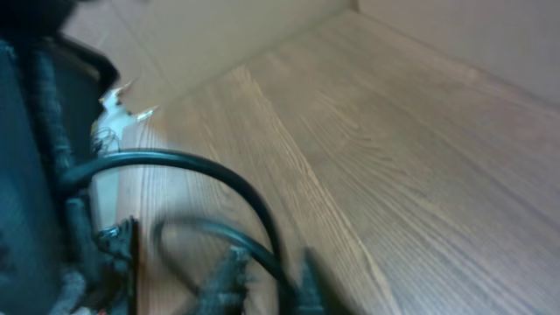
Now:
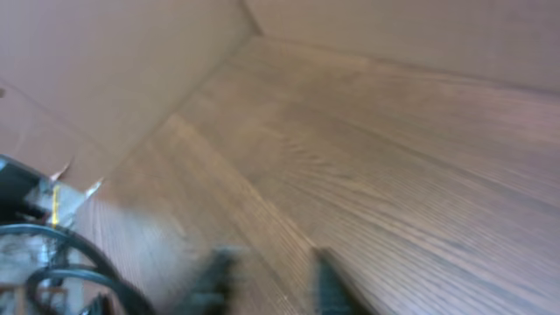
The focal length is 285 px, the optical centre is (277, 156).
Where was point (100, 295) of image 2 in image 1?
[132, 218]
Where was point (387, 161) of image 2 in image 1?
[473, 192]
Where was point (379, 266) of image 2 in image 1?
[436, 300]
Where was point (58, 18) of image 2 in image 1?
out of view
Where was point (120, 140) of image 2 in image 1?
[183, 75]
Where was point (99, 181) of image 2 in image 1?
[152, 109]
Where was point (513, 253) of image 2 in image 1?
out of view
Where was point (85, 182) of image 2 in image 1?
[139, 105]
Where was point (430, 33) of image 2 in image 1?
out of view
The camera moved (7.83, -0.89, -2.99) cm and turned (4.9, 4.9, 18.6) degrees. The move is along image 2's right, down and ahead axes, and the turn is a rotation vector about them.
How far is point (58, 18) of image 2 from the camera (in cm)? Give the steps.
In image 1: out of view, so can't triangulate
Depth ≈ 67.9 cm
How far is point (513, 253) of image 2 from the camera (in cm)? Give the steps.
In image 1: out of view, so can't triangulate
Depth ≈ 31.4 cm
